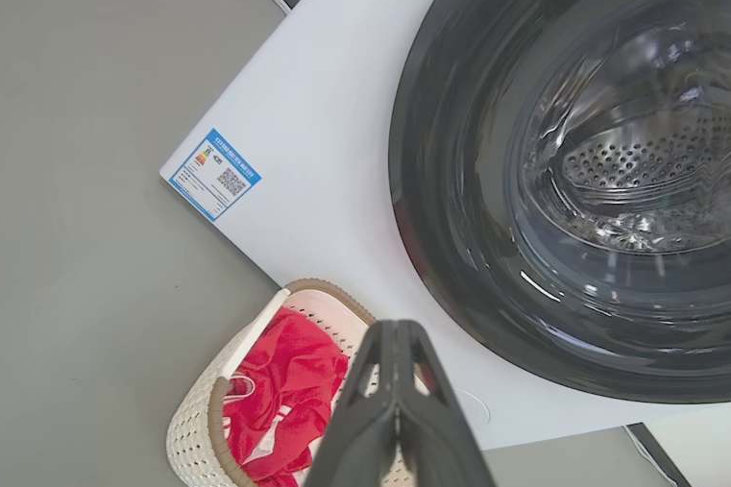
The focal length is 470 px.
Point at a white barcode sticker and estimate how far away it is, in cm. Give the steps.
Pixel: (214, 176)
Endpoints: (191, 155), (235, 199)
Apparent size = sqrt((235 - 191)^2 + (199 - 155)^2) = 62 px
True size ≈ 7.0 cm
Depth = focal length * true size / apparent size = 470 * 7.0 / 62 = 53.1 cm
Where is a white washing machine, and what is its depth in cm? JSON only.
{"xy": [632, 152], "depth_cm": 43.1}
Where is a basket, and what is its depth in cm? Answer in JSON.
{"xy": [206, 467], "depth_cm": 38.8}
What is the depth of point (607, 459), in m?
1.170
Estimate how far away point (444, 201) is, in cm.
44.7
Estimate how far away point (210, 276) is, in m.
0.581
